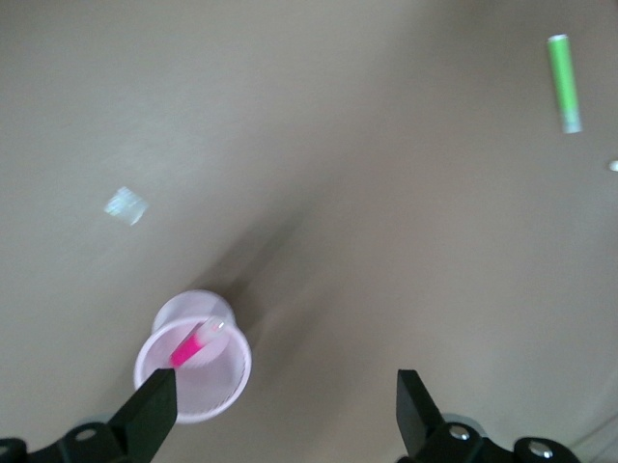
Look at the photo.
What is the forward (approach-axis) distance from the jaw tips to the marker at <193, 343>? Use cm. 18.1 centimetres
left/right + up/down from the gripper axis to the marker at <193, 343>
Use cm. left 10.1 centimetres and down 5.5 centimetres
